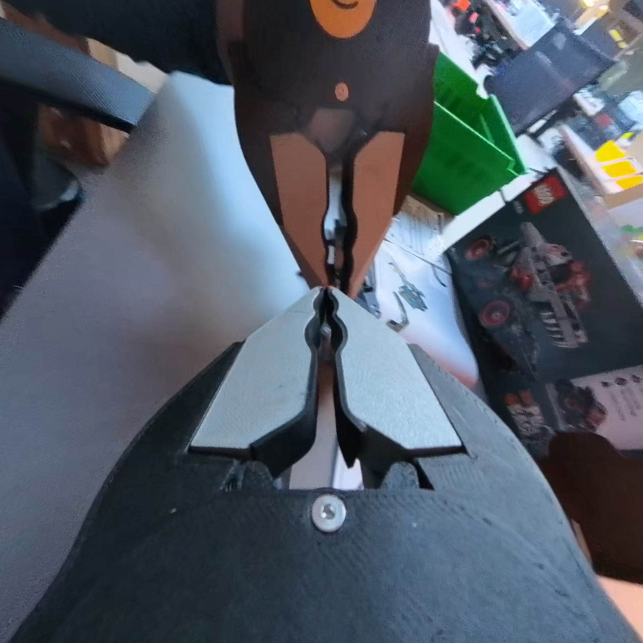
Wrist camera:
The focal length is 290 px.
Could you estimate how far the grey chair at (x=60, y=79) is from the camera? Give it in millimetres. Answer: About 309 millimetres.
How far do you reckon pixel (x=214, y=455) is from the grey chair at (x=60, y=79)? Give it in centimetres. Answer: I'd say 45.9 centimetres.
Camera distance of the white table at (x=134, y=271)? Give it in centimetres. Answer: 19.0 centimetres from the camera.
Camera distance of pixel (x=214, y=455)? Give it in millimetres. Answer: 64 millimetres from the camera.
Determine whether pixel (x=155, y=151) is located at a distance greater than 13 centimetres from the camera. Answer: Yes.
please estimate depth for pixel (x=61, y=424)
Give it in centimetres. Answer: Close to 14.4 centimetres.
